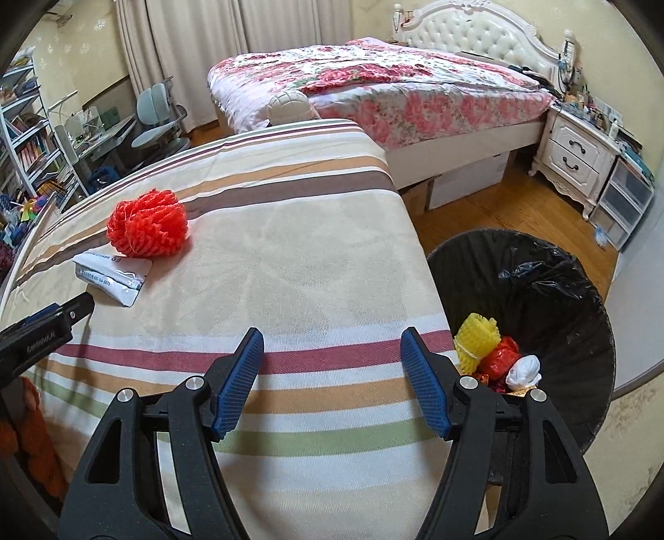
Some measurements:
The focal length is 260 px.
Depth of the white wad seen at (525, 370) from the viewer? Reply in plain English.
Measured from the camera, the white wad seen at (525, 370) is 23 cm away.

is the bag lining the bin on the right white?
no, the bag lining the bin is black.

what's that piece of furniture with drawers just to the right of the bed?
it's a white nightstand with dark handles.

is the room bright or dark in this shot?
bright and evenly lit

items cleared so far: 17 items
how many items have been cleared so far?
17 items

